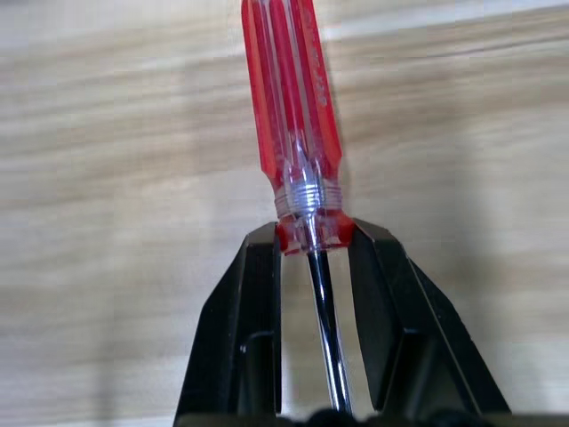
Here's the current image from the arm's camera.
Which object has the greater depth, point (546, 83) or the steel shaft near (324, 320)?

It would be point (546, 83).

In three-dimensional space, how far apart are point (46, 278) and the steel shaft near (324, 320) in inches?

Roughly 4.4 inches in a straight line.

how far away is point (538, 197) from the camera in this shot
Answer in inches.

I'd estimate 4.7 inches.

